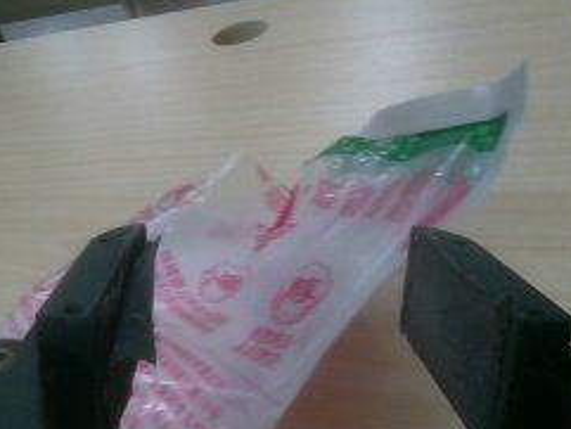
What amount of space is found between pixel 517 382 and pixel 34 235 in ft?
0.907

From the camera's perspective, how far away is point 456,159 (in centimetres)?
14.9

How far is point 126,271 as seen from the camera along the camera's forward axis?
3.43 inches

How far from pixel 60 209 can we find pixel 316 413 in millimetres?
203

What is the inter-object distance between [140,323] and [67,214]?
9.25 inches

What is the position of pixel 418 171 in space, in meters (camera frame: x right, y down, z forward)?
(0.037, -0.012, 0.153)

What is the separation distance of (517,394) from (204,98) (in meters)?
0.330

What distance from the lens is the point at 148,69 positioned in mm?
434

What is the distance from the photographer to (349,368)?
18.8 cm

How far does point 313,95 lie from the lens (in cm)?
34.0

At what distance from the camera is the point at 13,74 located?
501mm

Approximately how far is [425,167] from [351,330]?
0.076 meters

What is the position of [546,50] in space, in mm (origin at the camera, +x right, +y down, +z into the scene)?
(153, -97, 325)

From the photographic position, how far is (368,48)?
376 mm

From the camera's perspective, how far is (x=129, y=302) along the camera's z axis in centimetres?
8.5

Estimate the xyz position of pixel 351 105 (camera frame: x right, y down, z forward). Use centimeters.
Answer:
(3.9, -6.6, 32.2)

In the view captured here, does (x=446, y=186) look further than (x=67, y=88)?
No

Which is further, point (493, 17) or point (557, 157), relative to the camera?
point (493, 17)

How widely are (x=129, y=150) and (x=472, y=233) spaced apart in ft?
0.719

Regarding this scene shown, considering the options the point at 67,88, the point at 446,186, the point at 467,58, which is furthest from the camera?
the point at 67,88

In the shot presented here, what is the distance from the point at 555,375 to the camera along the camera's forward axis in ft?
0.232

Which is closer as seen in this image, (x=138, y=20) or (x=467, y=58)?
(x=467, y=58)

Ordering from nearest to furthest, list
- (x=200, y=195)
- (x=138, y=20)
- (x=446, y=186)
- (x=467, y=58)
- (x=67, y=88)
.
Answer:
(x=446, y=186)
(x=200, y=195)
(x=467, y=58)
(x=67, y=88)
(x=138, y=20)
